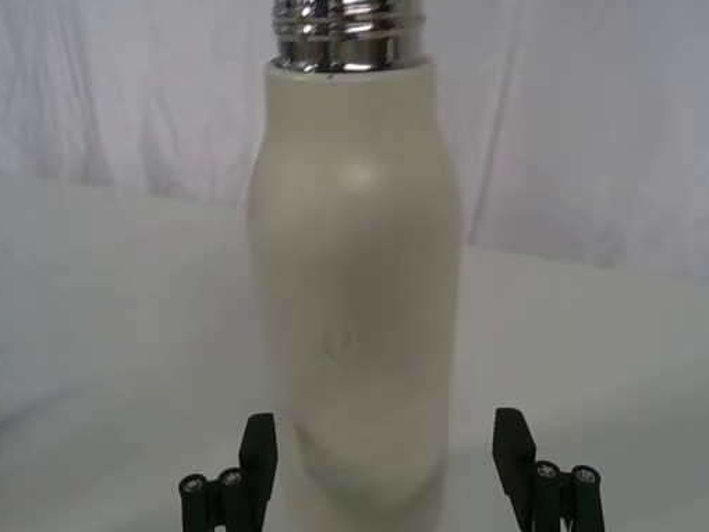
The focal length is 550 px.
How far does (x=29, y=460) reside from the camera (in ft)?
0.97

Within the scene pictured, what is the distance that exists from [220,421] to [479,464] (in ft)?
0.48

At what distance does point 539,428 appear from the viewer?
30.6 centimetres

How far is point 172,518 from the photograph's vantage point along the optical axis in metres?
0.26

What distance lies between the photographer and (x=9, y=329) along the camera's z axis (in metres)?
0.41

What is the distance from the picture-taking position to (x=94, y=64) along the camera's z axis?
66.0 cm

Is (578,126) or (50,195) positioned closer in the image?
(578,126)

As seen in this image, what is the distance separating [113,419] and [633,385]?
12.28 inches

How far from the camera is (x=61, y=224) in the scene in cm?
58.1

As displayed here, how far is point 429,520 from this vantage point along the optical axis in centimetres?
23.7

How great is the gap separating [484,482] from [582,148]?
325mm

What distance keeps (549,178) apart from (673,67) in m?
0.13

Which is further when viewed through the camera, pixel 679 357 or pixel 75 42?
pixel 75 42

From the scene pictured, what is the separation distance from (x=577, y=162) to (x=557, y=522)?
0.41m

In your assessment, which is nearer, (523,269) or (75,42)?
(523,269)

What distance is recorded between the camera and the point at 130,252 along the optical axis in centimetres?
52.0

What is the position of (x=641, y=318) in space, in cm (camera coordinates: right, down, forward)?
(21.0, 3.8, 39.7)

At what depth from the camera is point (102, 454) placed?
0.30m

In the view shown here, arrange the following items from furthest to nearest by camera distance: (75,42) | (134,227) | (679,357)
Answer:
(75,42), (134,227), (679,357)

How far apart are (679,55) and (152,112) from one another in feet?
1.81

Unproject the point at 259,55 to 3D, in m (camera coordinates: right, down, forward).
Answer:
(-0.098, -0.219, 0.564)

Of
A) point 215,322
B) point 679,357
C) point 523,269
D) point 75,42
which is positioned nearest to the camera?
point 679,357

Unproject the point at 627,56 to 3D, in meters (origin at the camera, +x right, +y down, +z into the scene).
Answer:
(0.222, -0.170, 0.433)
